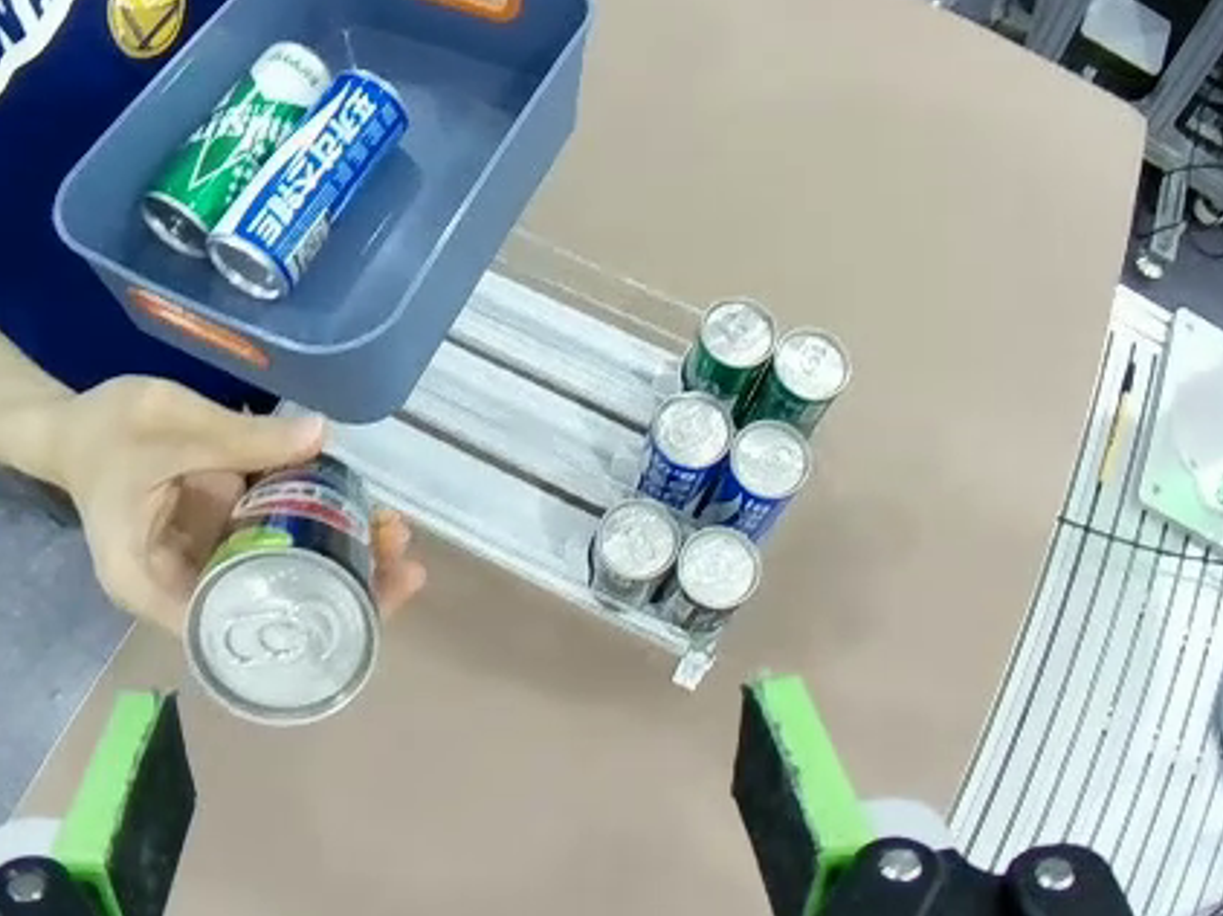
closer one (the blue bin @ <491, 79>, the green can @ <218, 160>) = green can
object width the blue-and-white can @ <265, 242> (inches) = 1.9
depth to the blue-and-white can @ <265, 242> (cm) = 52.2
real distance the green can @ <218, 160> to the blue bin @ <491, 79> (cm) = 18.6
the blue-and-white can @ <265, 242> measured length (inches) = 5.5
